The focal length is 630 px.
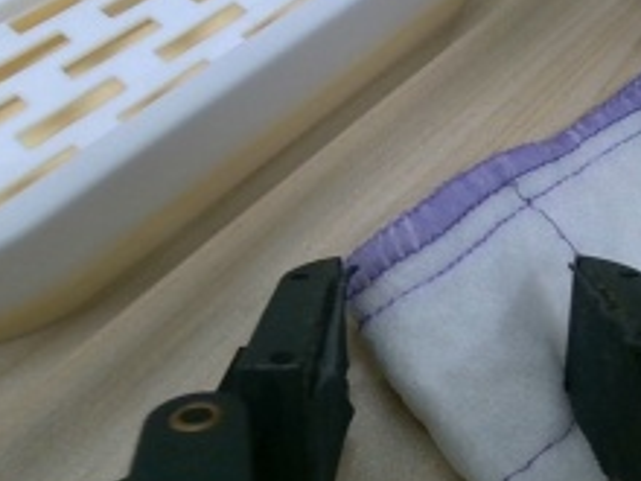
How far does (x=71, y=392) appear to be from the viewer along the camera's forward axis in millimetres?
113

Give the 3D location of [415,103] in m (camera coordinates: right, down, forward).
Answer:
(0.022, -0.031, 0.144)

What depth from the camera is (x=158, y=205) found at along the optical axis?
0.119 meters

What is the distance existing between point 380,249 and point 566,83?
7.7 cm

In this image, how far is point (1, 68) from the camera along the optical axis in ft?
0.445

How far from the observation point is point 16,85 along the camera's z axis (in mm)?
133

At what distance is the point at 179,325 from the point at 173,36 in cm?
6.2

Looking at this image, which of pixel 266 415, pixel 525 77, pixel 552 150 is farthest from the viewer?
pixel 525 77

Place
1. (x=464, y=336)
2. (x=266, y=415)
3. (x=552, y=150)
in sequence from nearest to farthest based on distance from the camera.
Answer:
1. (x=266, y=415)
2. (x=464, y=336)
3. (x=552, y=150)

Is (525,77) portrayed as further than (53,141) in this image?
Yes

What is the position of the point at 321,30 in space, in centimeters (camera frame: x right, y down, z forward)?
(0.1, -4.1, 12.5)

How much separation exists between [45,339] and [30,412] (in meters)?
0.013

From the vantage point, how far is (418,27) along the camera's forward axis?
0.148m

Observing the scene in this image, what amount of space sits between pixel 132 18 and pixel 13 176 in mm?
44

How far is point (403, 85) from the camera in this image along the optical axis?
14.7 centimetres

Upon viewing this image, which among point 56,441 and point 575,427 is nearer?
point 575,427

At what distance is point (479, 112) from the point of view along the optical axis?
142mm

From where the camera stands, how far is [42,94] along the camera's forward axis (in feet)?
0.433

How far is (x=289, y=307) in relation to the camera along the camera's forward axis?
0.272 ft

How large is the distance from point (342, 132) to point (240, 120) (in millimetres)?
27

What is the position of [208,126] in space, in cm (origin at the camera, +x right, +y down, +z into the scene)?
(-1.9, -2.0, 11.6)

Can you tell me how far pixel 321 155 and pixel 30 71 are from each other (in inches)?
2.34

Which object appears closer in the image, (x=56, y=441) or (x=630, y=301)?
(x=630, y=301)
